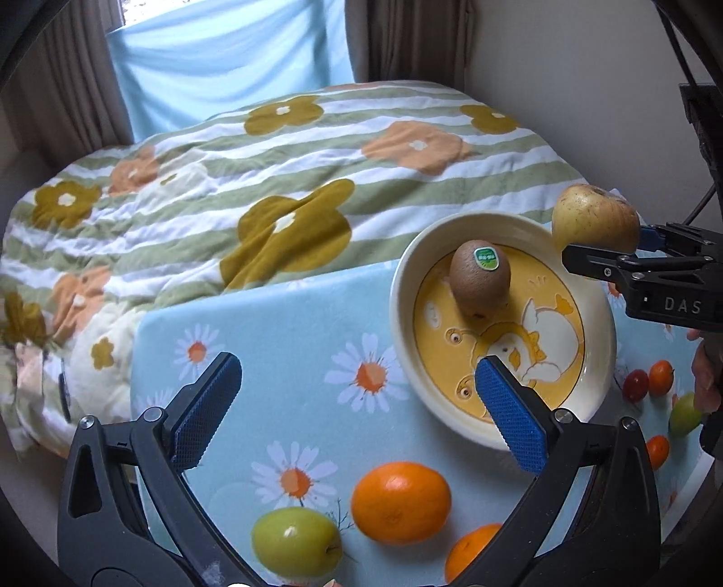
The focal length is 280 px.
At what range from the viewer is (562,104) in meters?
0.644

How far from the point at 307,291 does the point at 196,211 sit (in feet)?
1.652

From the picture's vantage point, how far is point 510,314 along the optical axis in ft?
0.664

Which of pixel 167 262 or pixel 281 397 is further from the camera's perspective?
pixel 167 262

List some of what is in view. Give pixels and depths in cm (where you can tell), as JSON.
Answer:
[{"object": "kiwi", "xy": [480, 278], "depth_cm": 18.4}, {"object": "blue daisy cloth", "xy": [289, 316], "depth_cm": 21.6}, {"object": "striped flowered quilt", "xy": [271, 181], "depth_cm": 60.1}, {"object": "green apple", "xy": [296, 547]}]

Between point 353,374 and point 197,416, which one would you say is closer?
point 197,416

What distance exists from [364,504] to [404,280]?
14.8cm

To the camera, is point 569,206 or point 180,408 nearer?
point 180,408

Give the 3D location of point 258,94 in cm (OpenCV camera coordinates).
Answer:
(-47.6, -85.0, 103.9)

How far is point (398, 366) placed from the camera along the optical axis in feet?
0.628

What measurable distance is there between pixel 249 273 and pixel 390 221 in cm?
27.0

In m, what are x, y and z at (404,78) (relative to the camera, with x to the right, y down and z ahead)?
(0.212, -0.940, 1.076)

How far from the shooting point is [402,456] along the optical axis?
15.6 cm

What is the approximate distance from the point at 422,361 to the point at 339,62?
4.627ft

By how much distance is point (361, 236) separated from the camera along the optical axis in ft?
1.594

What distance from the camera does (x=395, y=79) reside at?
3.536 ft

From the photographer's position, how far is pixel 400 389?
18.3 centimetres

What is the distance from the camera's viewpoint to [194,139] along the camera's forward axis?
705 millimetres
